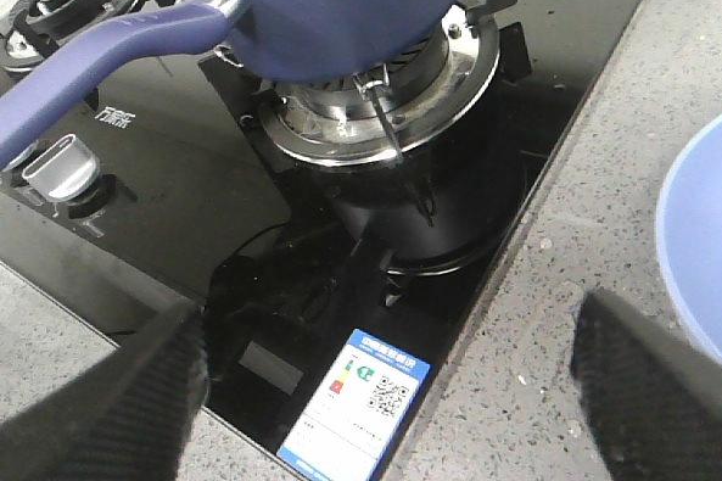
With the gripper at the image centre, which of its sides is more likely to bump the light blue bowl @ column 718, row 207, right or left?
A) left
B) right
Answer:
B
If you had to nudge the long blue handle @ column 190, row 27 into the gripper's reach, which direction, left or right, in the camera frame would you nudge it?
A) right
B) left
Answer:
A
Is it false that the long blue handle @ column 190, row 27 sits right of the photo's centre?
A) no
B) yes
Answer:
B
